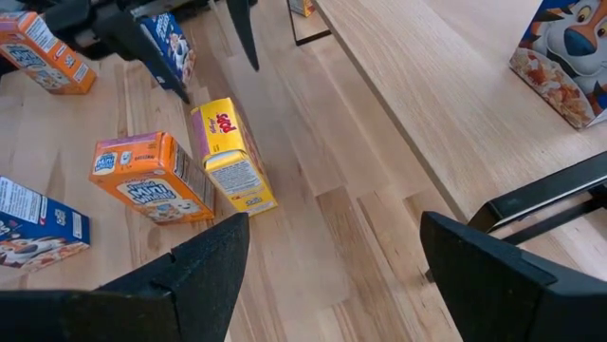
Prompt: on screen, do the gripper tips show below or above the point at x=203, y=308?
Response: Above.

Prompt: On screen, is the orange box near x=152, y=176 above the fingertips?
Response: Yep.

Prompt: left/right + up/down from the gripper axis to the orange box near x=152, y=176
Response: Left by 15.6 cm, down by 4.8 cm.

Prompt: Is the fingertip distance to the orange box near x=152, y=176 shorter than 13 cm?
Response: Nope.

